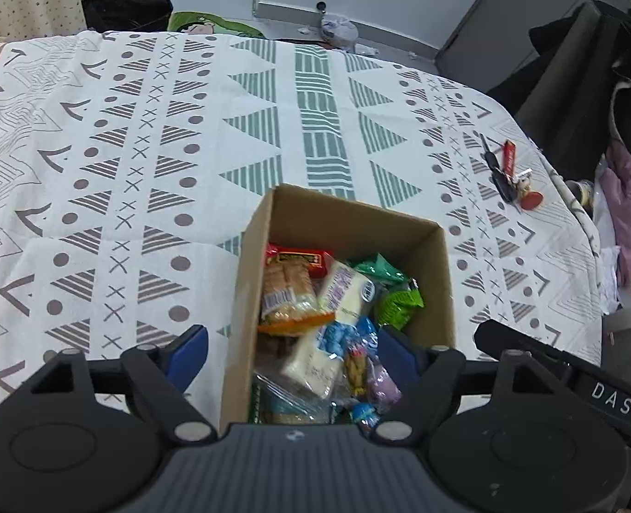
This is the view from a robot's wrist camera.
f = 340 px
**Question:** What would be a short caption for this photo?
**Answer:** Gripper over a box of snack packets

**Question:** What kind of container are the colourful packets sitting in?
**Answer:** Box

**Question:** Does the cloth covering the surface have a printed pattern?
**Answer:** Yes, it does

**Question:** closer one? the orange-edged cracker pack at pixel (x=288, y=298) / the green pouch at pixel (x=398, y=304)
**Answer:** Closer: the orange-edged cracker pack

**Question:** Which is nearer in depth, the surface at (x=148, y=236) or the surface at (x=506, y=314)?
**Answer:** The surface at (x=148, y=236) is nearer.

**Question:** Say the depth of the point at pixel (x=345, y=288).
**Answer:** Roughly 27.4 cm from the viewpoint.

